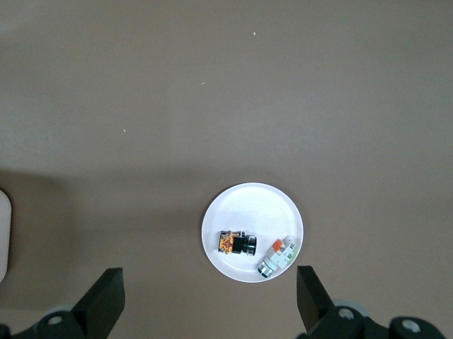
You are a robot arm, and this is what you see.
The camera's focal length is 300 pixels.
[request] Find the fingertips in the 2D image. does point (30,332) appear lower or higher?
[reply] In the 2D image, point (30,332) appears lower than the fingertips.
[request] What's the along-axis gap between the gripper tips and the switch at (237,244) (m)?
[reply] 0.345m or so.
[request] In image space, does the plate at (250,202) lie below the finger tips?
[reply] No.
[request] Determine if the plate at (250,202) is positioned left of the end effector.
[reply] No.
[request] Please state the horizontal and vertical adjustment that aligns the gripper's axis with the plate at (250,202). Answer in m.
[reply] Go 0.054m to the right and 0.053m down.
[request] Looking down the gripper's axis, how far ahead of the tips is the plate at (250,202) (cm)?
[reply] Close to 37.6cm.
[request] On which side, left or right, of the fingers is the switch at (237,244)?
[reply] right
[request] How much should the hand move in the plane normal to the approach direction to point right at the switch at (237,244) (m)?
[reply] You'd move 0.028m to the right and 0.121m down.
